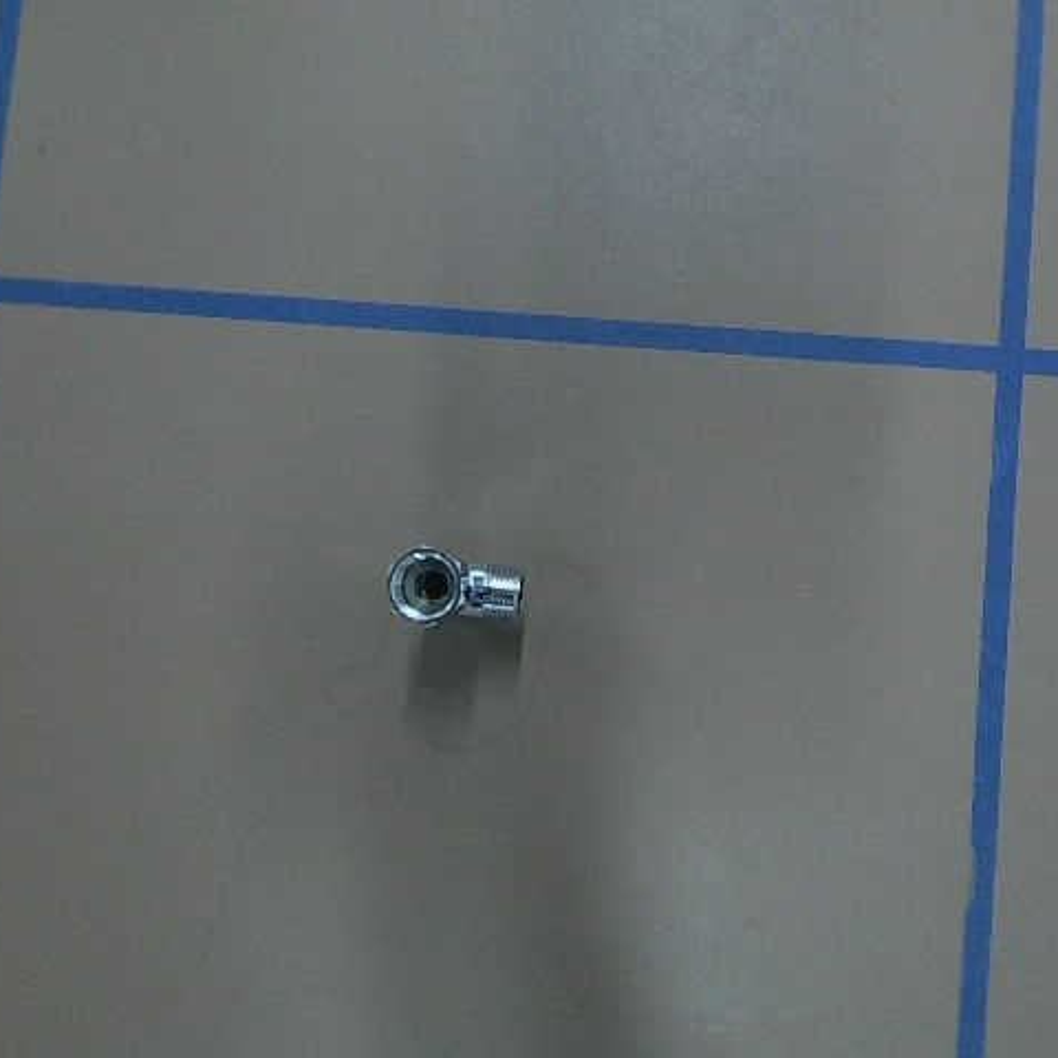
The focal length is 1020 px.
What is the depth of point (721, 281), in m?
0.39
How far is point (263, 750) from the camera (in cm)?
38.2
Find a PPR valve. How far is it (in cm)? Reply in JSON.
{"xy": [433, 585], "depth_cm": 34.5}
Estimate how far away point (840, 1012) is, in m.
0.38
